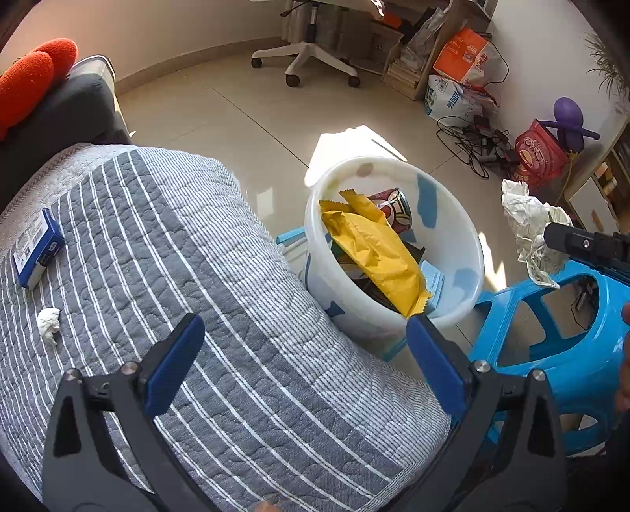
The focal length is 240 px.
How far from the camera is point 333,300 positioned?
21.0 centimetres

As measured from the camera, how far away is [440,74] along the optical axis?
815 mm

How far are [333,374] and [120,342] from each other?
0.611 ft

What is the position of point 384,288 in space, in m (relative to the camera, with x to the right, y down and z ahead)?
(0.057, 0.028, 0.162)

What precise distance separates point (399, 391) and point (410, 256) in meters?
0.134

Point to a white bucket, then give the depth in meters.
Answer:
(465,252), 0.223 meters

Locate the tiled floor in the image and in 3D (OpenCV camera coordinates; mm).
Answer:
(244, 118), at (-208, -453, 748)

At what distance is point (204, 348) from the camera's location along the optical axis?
169 millimetres

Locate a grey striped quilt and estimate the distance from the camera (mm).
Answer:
(205, 276), 196 mm

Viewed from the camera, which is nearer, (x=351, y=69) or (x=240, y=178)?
(x=240, y=178)

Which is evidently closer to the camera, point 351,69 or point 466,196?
point 466,196

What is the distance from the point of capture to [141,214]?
8.44 inches

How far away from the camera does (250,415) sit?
0.485 feet

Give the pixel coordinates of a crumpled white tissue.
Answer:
[49,320]

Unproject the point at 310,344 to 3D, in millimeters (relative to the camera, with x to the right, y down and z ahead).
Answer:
(5, 75, 180)

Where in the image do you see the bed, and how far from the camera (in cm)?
(177,256), 19.9 cm

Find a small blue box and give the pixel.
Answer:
[37, 252]

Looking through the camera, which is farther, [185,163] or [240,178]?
[240,178]

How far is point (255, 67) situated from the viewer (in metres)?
0.999

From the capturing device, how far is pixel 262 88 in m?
0.877

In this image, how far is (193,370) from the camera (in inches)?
6.31

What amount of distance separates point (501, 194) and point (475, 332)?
678mm

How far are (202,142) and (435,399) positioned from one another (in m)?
0.832
